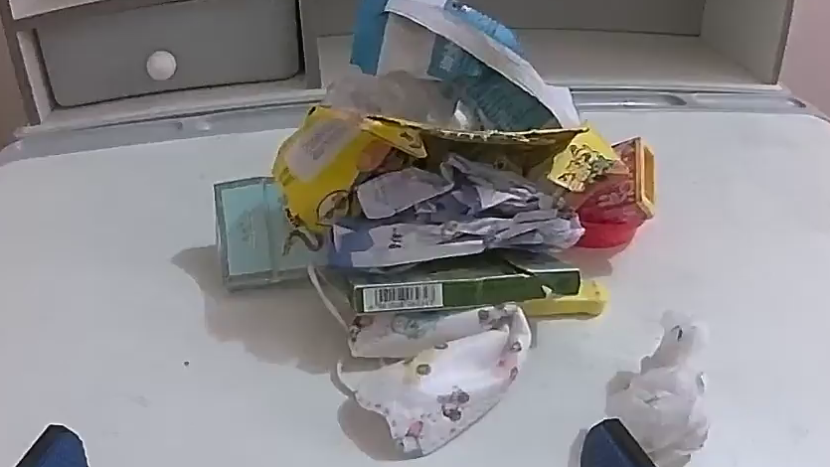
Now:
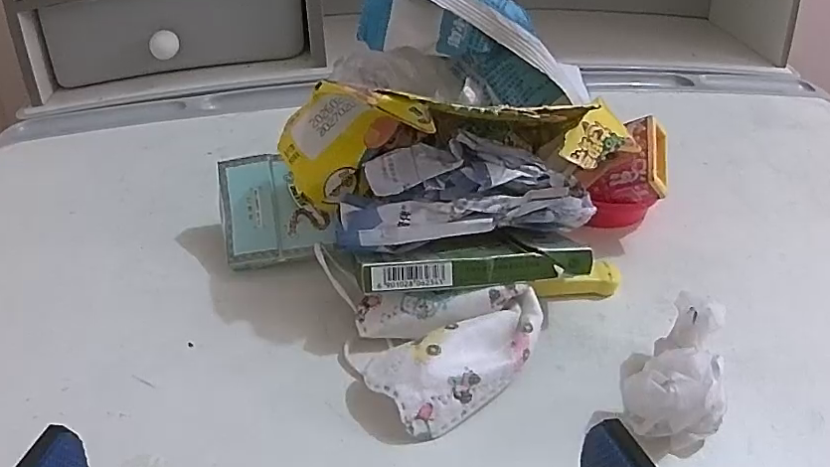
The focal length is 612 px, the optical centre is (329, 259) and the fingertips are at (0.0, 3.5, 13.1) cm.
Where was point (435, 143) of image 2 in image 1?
[426, 167]
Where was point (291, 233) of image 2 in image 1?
[285, 255]
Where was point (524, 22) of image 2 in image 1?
[514, 45]
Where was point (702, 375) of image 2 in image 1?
[686, 392]
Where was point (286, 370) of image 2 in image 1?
[280, 387]
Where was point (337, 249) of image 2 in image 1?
[330, 270]
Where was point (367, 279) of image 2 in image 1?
[359, 300]
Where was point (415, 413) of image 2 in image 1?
[405, 431]
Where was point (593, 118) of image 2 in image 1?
[581, 141]
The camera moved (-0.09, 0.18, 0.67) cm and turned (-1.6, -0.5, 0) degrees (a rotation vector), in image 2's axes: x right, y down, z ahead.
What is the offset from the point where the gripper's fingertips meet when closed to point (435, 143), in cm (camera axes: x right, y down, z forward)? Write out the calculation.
Match in image 1: (426, 167)
Lens distortion: small
Without the rotation = (426, 167) rotated by (1.6, 0.5, 0) degrees = (432, 149)
Shift in y = 149 − 143 = 6 px, too small to triangulate
Depth ≈ 27.2 cm
Right of the camera ≈ 4.8 cm
Down from the camera ≈ -5.3 cm
From the fingertips = (right, down, depth) − fingertips = (4.8, -5.3, 27.2) − (0.0, 3.5, 13.1) = (4.8, -8.8, 14.1) cm
Is that point where the fingertips would close? no
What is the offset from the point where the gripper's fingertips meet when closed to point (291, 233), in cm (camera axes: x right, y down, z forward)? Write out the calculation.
Match in image 1: (285, 255)
Lens distortion: small
Without the rotation = (285, 255) rotated by (1.6, 0.5, 0) degrees = (290, 238)
Shift in y = 238 − 233 = 5 px, too small to triangulate
Depth ≈ 29.4 cm
Right of the camera = (x − centre x) × depth ÷ focal length = (291 − 329) × 29.4 ÷ 612 = -1.8 cm
Down from the camera = (y − centre y) × depth ÷ focal length = (233 − 259) × 29.4 ÷ 612 = -1.2 cm
From the fingertips = (right, down, depth) − fingertips = (-1.8, -1.2, 29.4) − (0.0, 3.5, 13.1) = (-1.8, -4.7, 16.3) cm
Is that point where the fingertips would close? no
